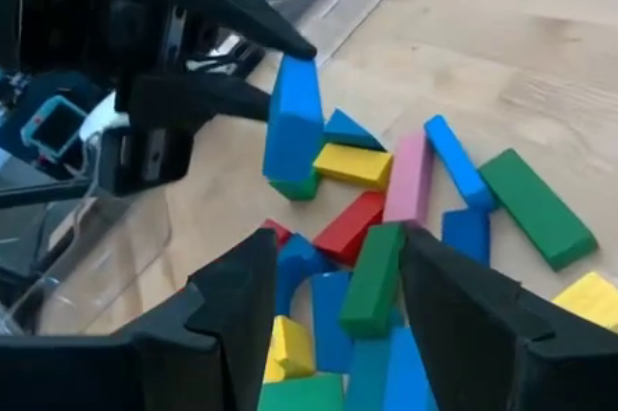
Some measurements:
**Question:** Drag the small yellow block at column 593, row 300 horizontally toward the nearest side edge of the frame. Which of its sides is at the front, left or right?
**Answer:** right

**Question:** If a tool sweeps the blue block at column 472, row 189 rightward in the camera image, does the blue block at column 472, row 189 get closer to the small yellow block at column 593, row 300?
**Answer:** yes

